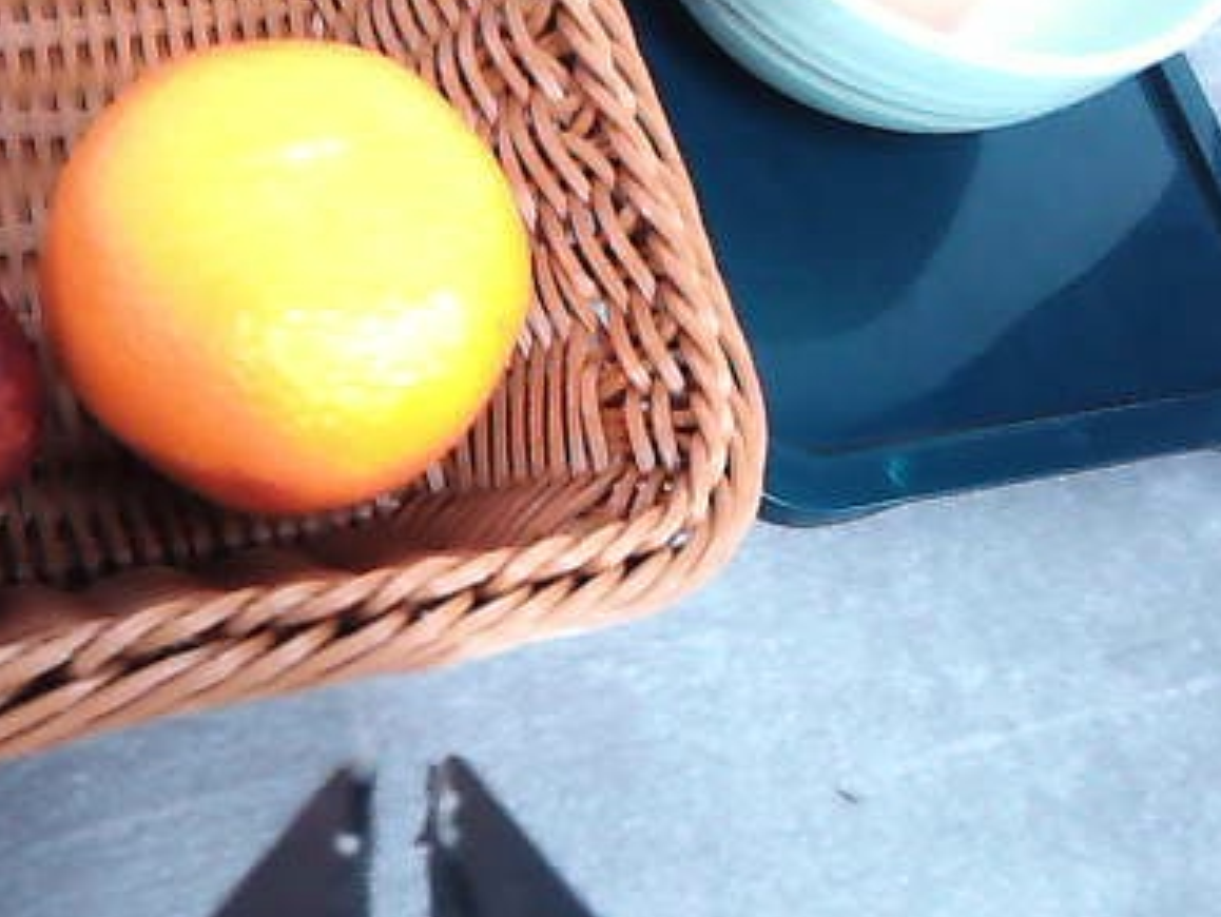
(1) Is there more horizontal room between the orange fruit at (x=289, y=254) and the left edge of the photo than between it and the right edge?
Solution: No.
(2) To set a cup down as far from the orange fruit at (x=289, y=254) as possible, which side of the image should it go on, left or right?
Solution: Right.
